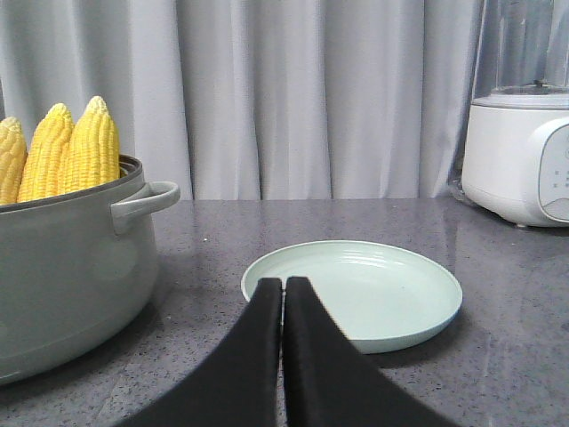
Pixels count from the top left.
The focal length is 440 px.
Sideways adjustment for the white plate at (x=389, y=297), in millimeters?

Should be 102 mm right.

How far must I translate sideways so my jaws align with the pot at (x=80, y=264), in millimeters?

It's 142 mm left.

The gripper needs to line up with the corn at (x=12, y=141); what side-to-side move does that take, in millimeters?

From here, 263 mm left.

Distance from the jaw tips to the white plate at (x=389, y=297) along the approach axis, in millimeters?

Estimated 257 mm.

Project the fingertip-to-pot at (x=80, y=264) vector onto the approach axis: how long is it, in millimeters?

Still 176 mm.

